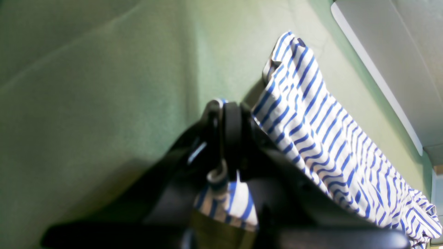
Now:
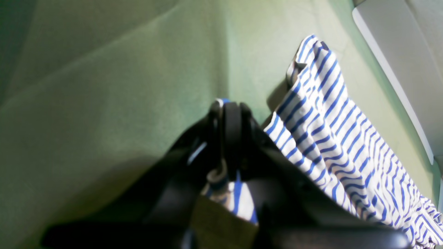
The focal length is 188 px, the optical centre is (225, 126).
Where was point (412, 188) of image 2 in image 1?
[399, 182]
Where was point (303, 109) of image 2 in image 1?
[278, 109]
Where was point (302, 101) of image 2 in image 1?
[277, 100]
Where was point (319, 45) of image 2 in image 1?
[296, 42]
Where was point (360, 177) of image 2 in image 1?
[341, 174]
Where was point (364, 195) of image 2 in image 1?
[347, 193]
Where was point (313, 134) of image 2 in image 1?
[290, 134]
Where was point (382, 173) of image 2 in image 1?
[366, 168]
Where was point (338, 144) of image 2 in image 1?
[318, 142]
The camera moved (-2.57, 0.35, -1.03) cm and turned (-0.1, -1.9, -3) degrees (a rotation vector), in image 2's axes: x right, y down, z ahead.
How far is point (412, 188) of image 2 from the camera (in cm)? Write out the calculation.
Match in image 1: (399, 182)
Lens distortion: small
With the camera's turn undone = (399, 182) rotated by (0.1, 1.9, 3) degrees = (408, 193)
Parallax in y = 193 - 188 = 5 px, too small to triangulate
Depth by eye ≈ 41.4 cm
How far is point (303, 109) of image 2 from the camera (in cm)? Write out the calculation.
Match in image 1: (278, 109)
Lens distortion: small
With the camera's turn undone = (278, 109) rotated by (0.1, 1.9, 3) degrees = (286, 111)
Parallax in x = 286 - 303 = -17 px
Pixels from centre = 286 - 225 = 61 px
Depth = (focal length * move right - pixels from centre * move ahead) / parallax = (188 * (-2.57) - 61 * (-1.03)) / (-17) = (-483.16 - (-62.83)) / (-17) = -420.33 / (-17) = 24.7 cm
